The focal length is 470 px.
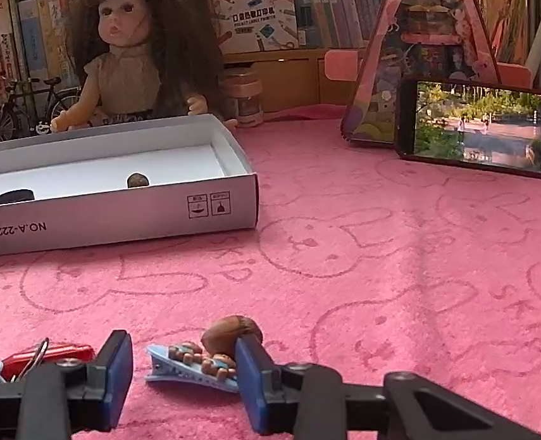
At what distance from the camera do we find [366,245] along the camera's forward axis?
27.9cm

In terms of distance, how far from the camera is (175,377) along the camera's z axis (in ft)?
0.517

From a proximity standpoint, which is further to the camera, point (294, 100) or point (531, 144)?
point (294, 100)

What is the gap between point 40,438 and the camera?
60 mm

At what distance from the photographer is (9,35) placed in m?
0.552

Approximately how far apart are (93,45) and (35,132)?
0.530ft

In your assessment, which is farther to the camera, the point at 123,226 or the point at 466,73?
the point at 466,73

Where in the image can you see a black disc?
[15,197]

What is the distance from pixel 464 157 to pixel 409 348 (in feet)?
0.931

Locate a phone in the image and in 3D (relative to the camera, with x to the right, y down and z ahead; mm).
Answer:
(480, 133), at (201, -80, 410)

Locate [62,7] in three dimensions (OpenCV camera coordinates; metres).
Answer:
(-0.277, -0.300, 0.561)

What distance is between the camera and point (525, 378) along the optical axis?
165 millimetres

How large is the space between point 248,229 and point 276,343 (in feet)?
0.388

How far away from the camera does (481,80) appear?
42.4cm

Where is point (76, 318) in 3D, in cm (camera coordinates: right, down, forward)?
(-9.3, 4.8, 21.2)

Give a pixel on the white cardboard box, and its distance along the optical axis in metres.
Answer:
[62, 232], 0.272 metres

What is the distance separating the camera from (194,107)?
499 millimetres

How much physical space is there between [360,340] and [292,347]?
3.0cm

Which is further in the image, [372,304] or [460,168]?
[460,168]

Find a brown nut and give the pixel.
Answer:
[233, 328]

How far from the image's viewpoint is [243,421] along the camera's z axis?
0.155 m
